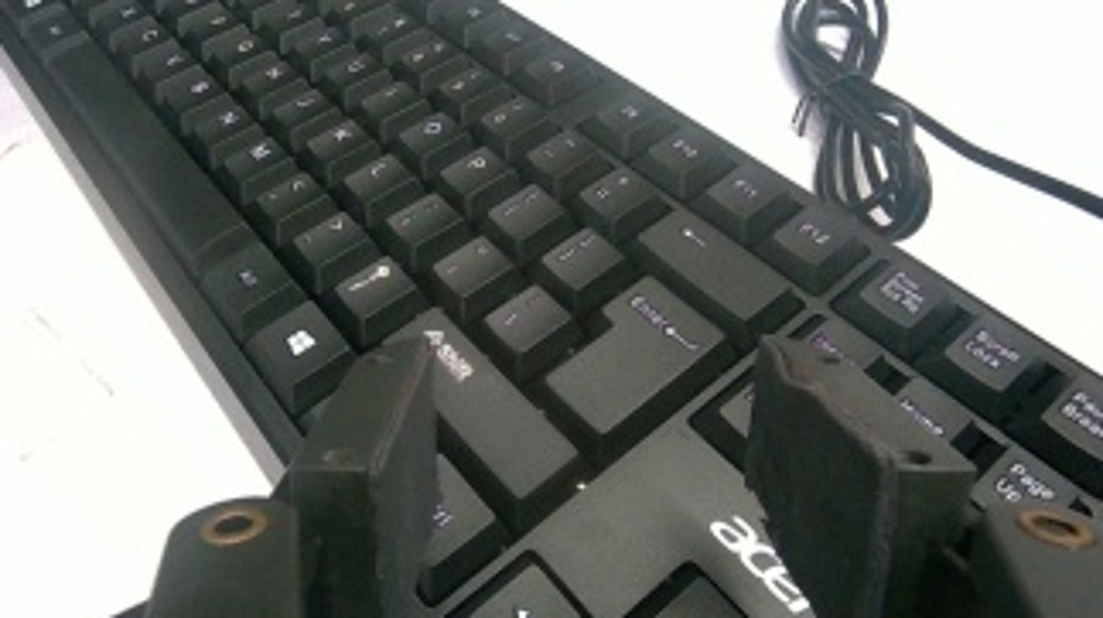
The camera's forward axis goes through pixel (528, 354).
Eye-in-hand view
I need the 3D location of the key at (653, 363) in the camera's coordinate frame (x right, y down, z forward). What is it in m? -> 0.024, 0.002, 0.142
